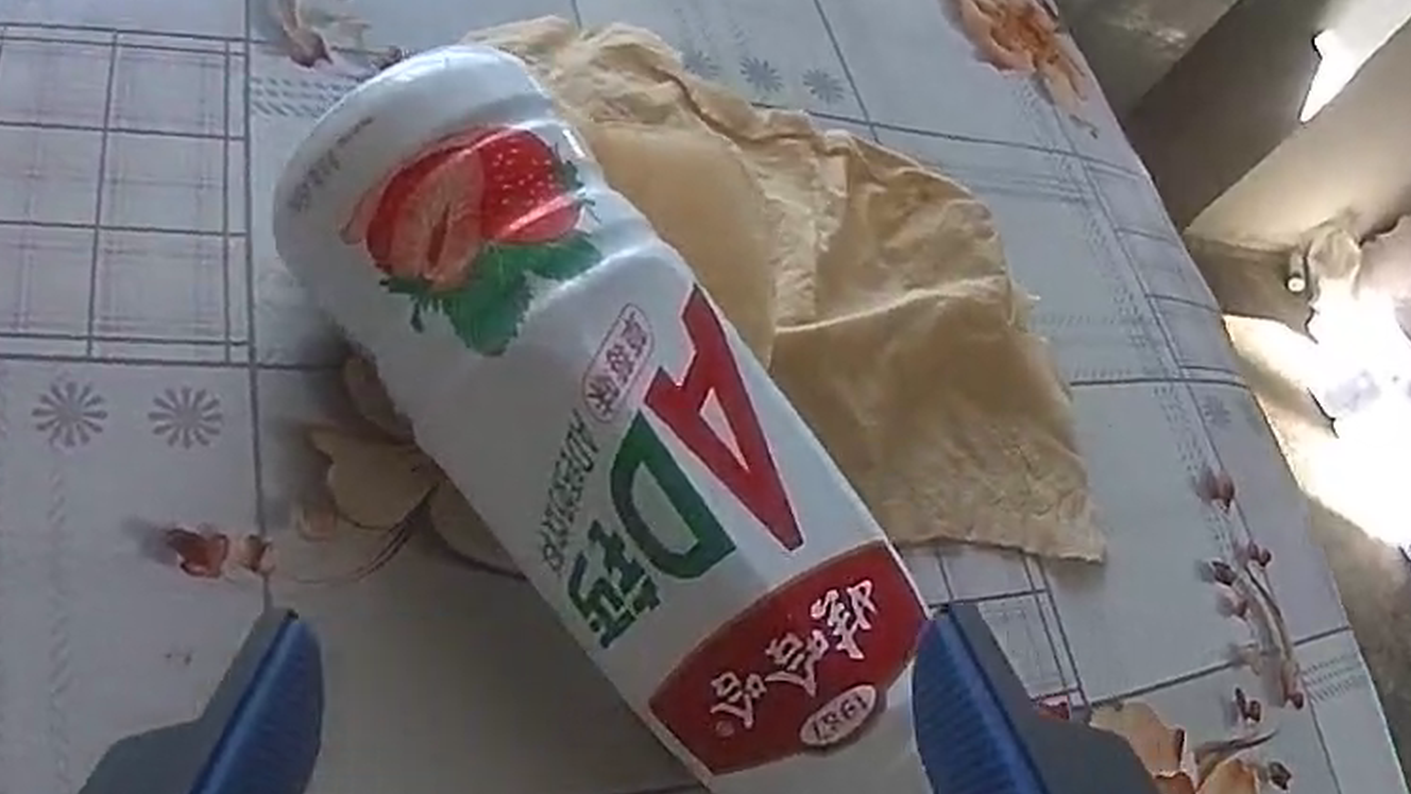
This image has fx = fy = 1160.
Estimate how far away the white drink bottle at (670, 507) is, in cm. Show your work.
Real size: about 5.7 cm
Edges: (547, 606), (796, 407)
Apparent size = sqrt((796 - 547)^2 + (606 - 407)^2) = 319 px
Distance from the camera = focal length * real size / apparent size = 1160 * 5.7 / 319 = 20.7 cm
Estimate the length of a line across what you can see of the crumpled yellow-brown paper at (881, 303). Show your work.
Real size: about 19.3 cm
Edges: (657, 36), (1097, 560)
Apparent size = sqrt((1097 - 657)^2 + (560 - 36)^2) = 684 px
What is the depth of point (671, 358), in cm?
20.4
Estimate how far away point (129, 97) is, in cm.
26.1
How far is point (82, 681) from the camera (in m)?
0.188
